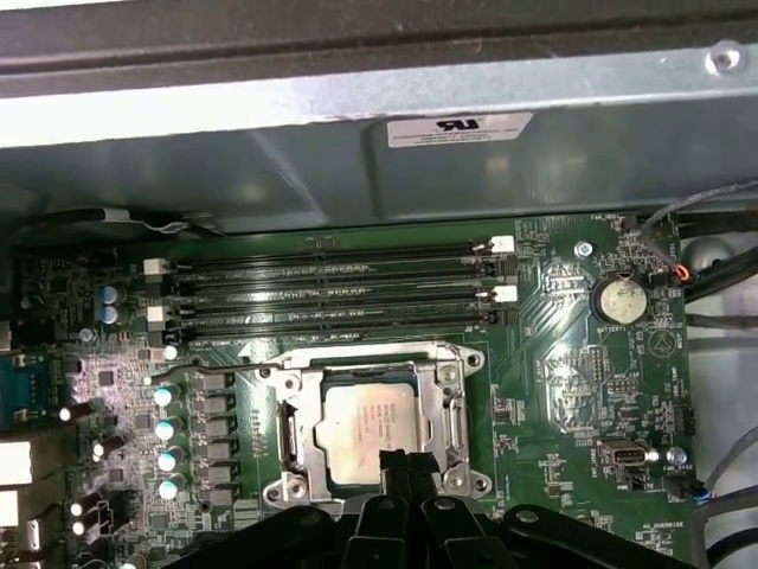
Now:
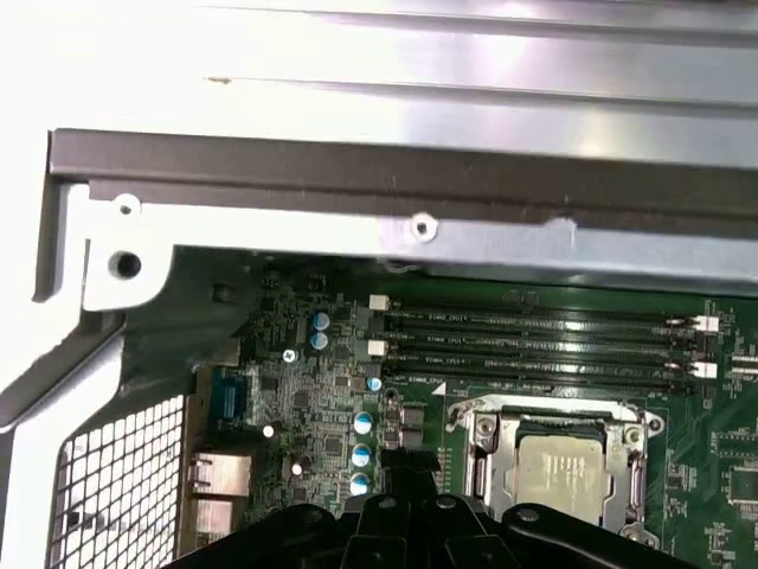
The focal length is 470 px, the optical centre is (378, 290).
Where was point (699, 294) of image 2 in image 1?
[506, 216]
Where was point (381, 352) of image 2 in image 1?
[160, 318]
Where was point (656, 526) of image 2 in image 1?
[487, 466]
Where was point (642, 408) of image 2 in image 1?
[457, 344]
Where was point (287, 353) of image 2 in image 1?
[84, 333]
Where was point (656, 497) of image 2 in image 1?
[484, 435]
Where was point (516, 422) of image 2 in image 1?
[319, 374]
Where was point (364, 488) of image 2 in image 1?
[172, 462]
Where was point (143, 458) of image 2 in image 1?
out of view
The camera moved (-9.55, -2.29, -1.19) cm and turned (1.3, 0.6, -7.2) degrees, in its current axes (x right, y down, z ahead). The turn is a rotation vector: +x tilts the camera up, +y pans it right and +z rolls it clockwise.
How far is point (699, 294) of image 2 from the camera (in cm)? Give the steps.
Match in image 1: (506, 216)
Lens distortion: small
Without the rotation = (506, 216) rotated by (-1.3, -0.6, 7.2) degrees = (508, 243)
Disparity in x = 508 − 699 = -191 px
Pixels from centre = 508 − 378 = 130 px
Depth = (focal length × move right − pixels from centre × move ahead) ÷ disparity = (470 × (-9.55) − 130 × (-1.19)) ÷ (-191) = (-4488.5 − (-154.7)) ÷ (-191) = -4333.8 ÷ (-191) = 22.7 cm
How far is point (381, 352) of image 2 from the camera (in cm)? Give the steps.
Match in image 1: (160, 318)
Lens distortion: small
Without the rotation = (160, 318) rotated by (-1.3, -0.6, 7.2) degrees = (151, 301)
Disparity in x = 151 − 381 = -230 px
Pixels from centre = 151 − 378 = -227 px
Depth = (focal length × move right − pixels from centre × move ahead) ÷ disparity = (470 × (-9.55) − (-227) × (-1.19)) ÷ (-230) = (-4488.5 − 270.13) ÷ (-230) = -4758.63 ÷ (-230) = 20.7 cm
